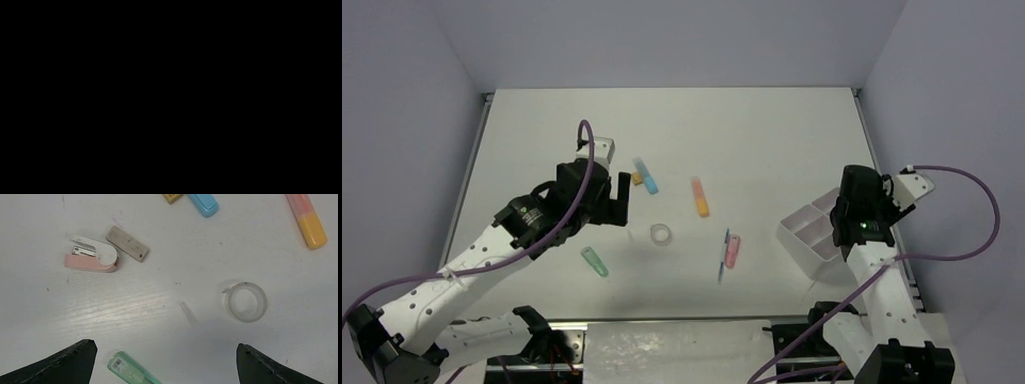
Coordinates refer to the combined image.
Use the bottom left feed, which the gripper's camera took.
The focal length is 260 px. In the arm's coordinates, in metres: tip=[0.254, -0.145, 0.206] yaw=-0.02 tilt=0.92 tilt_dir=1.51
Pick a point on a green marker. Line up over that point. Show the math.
Green marker: pixel (138, 378)
Spot straight below the gripper: (164, 335)
Offset right in the image ≈ -0.031 m
Offset up in the image ≈ -0.053 m
Image right, in the arm's axes = (cos(yaw), sin(yaw)) = (cos(-0.02), sin(-0.02)) = (1.000, -0.020)
Image up, in the arm's axes = (-sin(yaw), cos(yaw)) = (0.020, 1.000)
Move = offset right × image right + offset up × image up = -0.031 × (1.000, -0.020) + (-0.053) × (0.020, 1.000) = (-0.032, -0.052) m
New position = tip + move = (0.254, -0.145) + (-0.032, -0.052) = (0.222, -0.197) m
Distance to move = √((-0.032)² + (-0.052)²) = 0.061 m
Lined up to begin with (within 0.02 m)? 0.061 ≥ 0.02, so no
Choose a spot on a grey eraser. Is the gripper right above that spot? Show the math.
Grey eraser: pixel (127, 244)
Spot straight below the gripper: (164, 335)
Offset right in the image ≈ -0.046 m
Offset up in the image ≈ 0.115 m
Image right, in the arm's axes = (cos(yaw), sin(yaw)) = (cos(-0.02), sin(-0.02)) = (1.000, -0.020)
Image up, in the arm's axes = (-sin(yaw), cos(yaw)) = (0.020, 1.000)
Move = offset right × image right + offset up × image up = -0.046 × (1.000, -0.020) + 0.115 × (0.020, 1.000) = (-0.044, 0.116) m
New position = tip + move = (0.254, -0.145) + (-0.044, 0.116) = (0.210, -0.029) m
Distance to move = √((-0.044)² + 0.116²) = 0.124 m
Lined up (within 0.02 m)? 0.124 ≥ 0.02, so no
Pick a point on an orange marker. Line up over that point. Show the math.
Orange marker: pixel (302, 204)
Spot straight below the gripper: (164, 335)
Offset right in the image ≈ 0.176 m
Offset up in the image ≈ 0.169 m
Image right, in the arm's axes = (cos(yaw), sin(yaw)) = (cos(-0.02), sin(-0.02)) = (1.000, -0.020)
Image up, in the arm's axes = (-sin(yaw), cos(yaw)) = (0.020, 1.000)
Move = offset right × image right + offset up × image up = 0.176 × (1.000, -0.020) + 0.169 × (0.020, 1.000) = (0.179, 0.165) m
New position = tip + move = (0.254, -0.145) + (0.179, 0.165) = (0.433, 0.020) m
Distance to move = √(0.179² + 0.165²) = 0.243 m
Lined up to begin with (within 0.02 m)? 0.243 ≥ 0.02, so no
